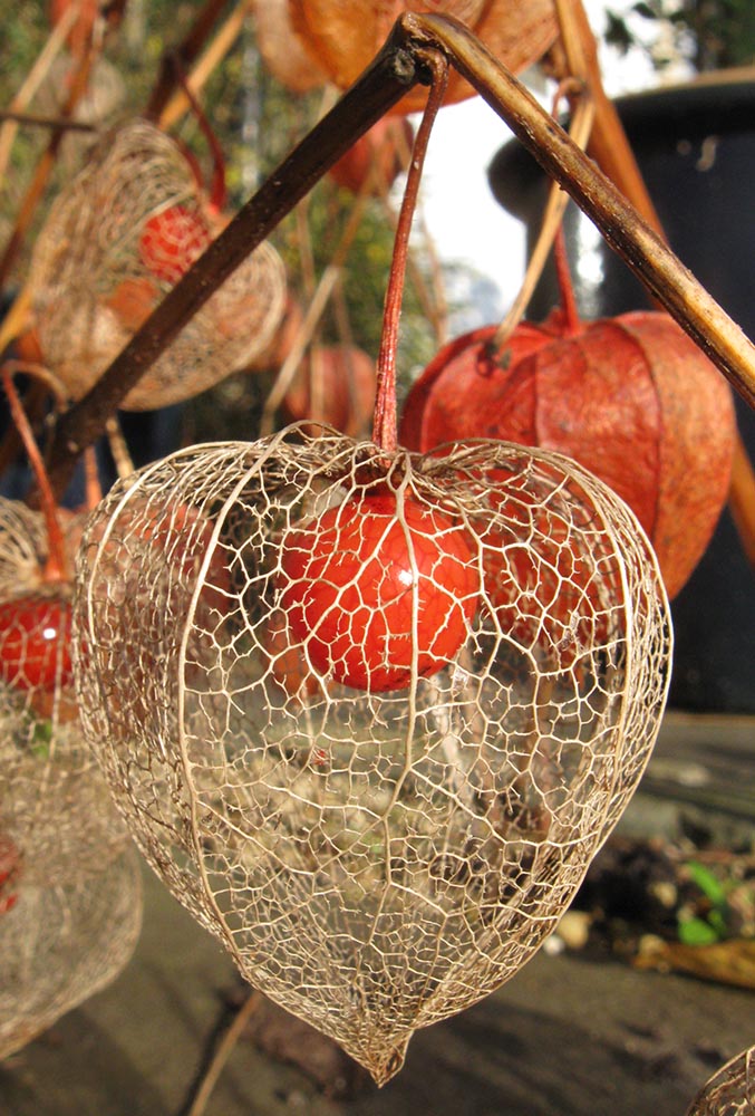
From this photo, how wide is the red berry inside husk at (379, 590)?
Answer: 15 millimetres.
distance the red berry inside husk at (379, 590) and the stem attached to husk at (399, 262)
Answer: 25 millimetres.
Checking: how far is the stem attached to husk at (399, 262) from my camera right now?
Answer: 113 millimetres.
